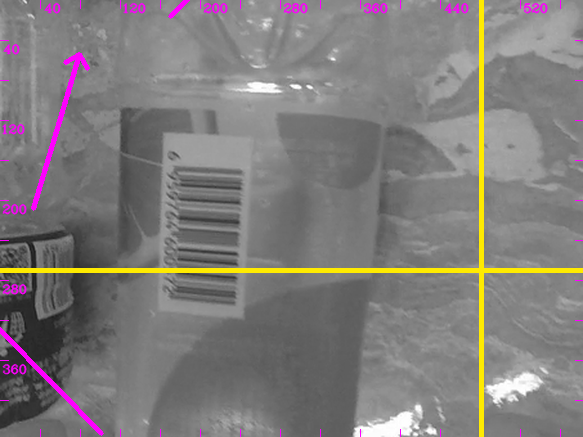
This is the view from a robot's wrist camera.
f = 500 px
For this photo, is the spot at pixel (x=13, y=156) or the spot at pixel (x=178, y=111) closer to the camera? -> The spot at pixel (x=178, y=111).
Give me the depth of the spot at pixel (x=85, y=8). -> 15.2 centimetres.
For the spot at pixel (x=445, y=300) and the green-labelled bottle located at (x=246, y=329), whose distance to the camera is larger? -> The spot at pixel (x=445, y=300).
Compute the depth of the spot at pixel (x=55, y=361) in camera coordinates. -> 12.5 centimetres.
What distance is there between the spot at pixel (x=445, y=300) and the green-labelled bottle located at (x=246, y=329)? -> 7.6 centimetres.
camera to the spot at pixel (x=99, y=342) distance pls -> 15.8 centimetres.
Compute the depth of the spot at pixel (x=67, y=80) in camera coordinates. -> 15.3 centimetres.
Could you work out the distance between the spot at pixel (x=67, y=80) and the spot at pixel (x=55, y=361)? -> 8.5 centimetres.
